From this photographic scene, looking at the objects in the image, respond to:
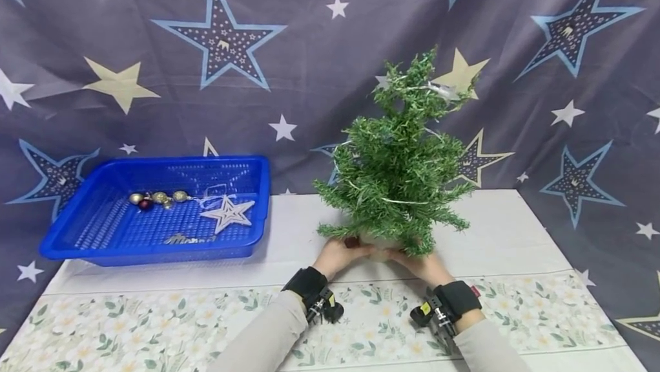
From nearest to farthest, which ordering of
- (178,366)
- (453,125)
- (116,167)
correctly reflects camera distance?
(178,366), (453,125), (116,167)

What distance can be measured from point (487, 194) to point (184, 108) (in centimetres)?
72.6

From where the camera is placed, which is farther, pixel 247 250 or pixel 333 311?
pixel 247 250

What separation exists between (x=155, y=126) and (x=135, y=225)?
23.7cm

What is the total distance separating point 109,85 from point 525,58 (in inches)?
27.78

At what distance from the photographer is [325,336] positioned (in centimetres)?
51.5

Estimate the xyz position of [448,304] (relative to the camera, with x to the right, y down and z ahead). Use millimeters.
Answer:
(182, 203, 465)

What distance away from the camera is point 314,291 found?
19.74 inches

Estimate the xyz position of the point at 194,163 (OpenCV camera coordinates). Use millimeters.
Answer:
(-301, -56, 734)

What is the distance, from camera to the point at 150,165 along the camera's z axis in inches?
28.80

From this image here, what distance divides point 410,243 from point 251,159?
40.9 centimetres

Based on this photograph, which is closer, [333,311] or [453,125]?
[333,311]

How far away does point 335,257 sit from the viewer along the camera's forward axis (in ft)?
1.799

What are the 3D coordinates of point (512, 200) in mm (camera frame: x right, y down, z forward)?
(459, 40, 759)

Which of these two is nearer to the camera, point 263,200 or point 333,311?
point 333,311

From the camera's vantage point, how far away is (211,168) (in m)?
0.739

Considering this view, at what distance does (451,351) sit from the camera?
49.2 centimetres

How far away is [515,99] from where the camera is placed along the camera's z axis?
0.603 meters

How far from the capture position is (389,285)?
0.586 metres

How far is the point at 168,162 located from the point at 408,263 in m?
0.568

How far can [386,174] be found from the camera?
0.495 meters

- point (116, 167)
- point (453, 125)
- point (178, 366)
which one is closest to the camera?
point (178, 366)

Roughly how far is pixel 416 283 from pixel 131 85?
64.7cm
